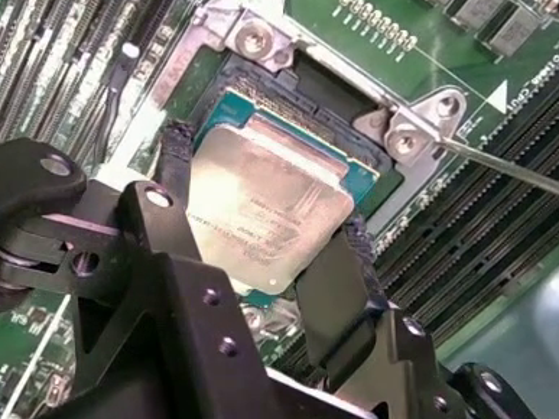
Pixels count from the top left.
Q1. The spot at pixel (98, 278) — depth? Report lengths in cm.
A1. approximately 10 centimeters

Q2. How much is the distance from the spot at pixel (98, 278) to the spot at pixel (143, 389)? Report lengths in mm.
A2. approximately 38 millimeters

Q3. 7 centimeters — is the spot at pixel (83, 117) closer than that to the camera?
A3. nope

